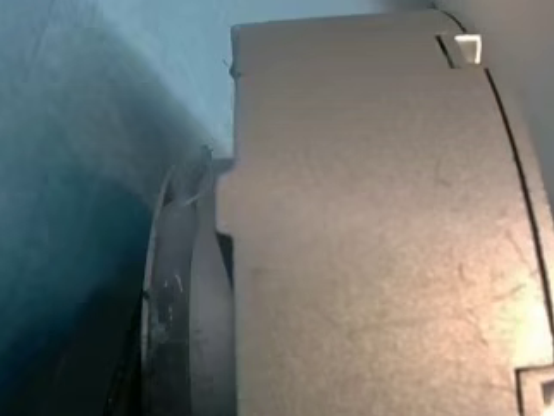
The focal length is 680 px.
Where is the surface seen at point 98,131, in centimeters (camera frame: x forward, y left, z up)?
(12.0, 3.2, 1.4)

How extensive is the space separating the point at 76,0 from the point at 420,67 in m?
0.071

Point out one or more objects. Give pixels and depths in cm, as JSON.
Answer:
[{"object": "assembly", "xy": [391, 320], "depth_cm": 6.3}]

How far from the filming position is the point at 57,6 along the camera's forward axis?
11.5 centimetres

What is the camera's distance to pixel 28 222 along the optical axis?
0.100m

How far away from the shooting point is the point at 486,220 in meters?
0.067

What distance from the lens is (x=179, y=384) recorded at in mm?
72

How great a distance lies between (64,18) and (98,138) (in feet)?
0.072

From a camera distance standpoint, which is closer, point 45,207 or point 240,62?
point 240,62

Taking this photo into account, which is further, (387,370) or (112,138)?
(112,138)

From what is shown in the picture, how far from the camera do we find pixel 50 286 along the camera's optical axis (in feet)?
0.333

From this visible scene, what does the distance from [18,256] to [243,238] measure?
1.82 inches

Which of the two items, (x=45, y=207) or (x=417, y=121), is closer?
(x=417, y=121)

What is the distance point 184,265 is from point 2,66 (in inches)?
1.86

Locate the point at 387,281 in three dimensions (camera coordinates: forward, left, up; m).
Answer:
(0.064, -0.010, -0.007)

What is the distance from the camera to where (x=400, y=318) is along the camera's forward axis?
63 millimetres

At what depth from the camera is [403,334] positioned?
0.063 meters

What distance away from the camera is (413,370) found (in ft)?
0.202
